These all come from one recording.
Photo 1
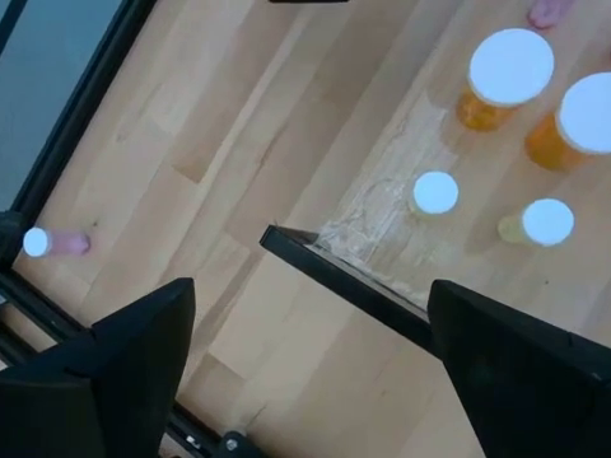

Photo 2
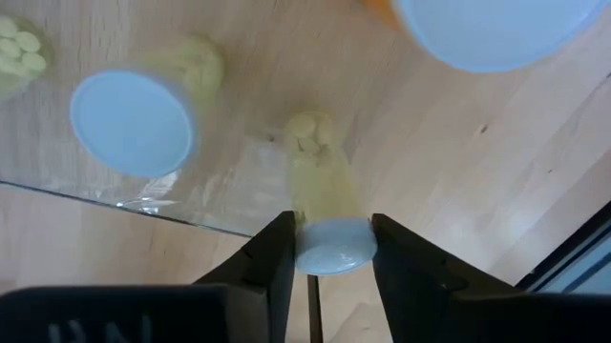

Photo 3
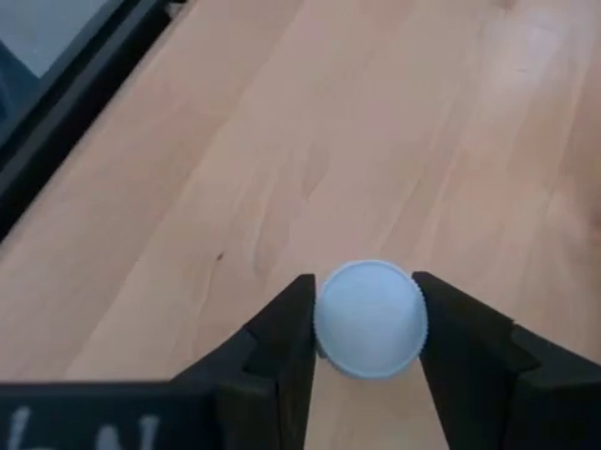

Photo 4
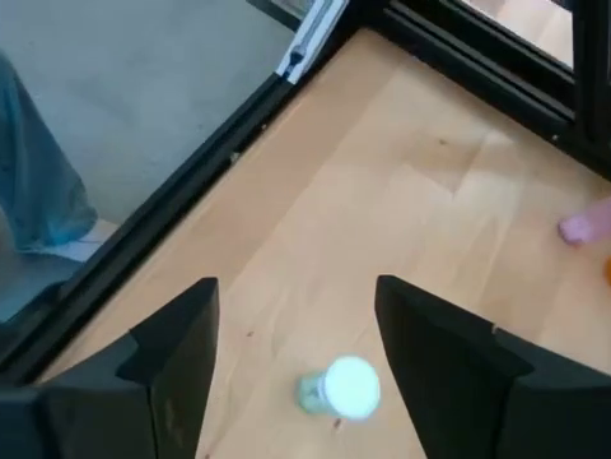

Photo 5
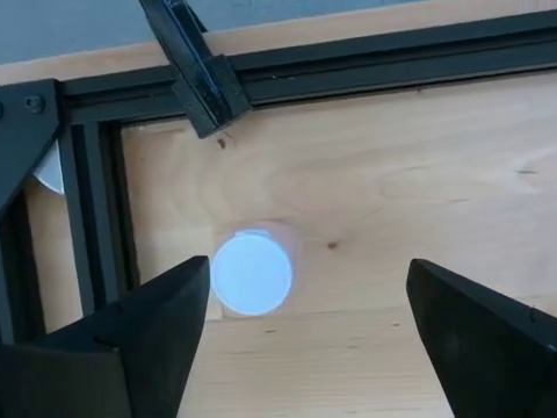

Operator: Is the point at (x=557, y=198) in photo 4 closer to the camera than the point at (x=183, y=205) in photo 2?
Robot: No
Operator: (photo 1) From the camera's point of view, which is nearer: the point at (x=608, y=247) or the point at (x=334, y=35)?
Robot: point at (x=608, y=247)
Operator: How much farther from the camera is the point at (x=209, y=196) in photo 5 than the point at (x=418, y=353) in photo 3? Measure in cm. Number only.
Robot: 9.0
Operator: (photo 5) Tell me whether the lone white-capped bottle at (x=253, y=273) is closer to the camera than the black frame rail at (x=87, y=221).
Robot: Yes
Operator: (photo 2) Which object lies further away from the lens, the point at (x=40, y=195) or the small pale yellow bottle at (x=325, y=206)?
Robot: point at (x=40, y=195)
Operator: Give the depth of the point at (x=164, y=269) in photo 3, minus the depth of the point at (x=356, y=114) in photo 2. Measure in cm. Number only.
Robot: -2.5
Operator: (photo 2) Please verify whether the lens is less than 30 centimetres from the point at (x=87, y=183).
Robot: Yes
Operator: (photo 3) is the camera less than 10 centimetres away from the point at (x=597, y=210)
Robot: No
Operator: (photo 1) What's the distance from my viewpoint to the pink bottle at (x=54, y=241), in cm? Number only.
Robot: 36.4
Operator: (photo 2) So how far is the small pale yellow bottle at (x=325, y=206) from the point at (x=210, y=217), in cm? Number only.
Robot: 8.8
